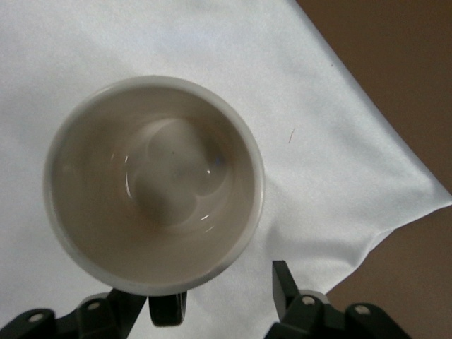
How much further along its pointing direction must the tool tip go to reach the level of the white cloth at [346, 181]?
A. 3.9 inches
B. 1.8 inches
B
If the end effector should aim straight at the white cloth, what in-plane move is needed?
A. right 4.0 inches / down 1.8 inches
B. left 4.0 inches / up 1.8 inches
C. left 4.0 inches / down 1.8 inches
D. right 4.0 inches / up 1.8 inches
D
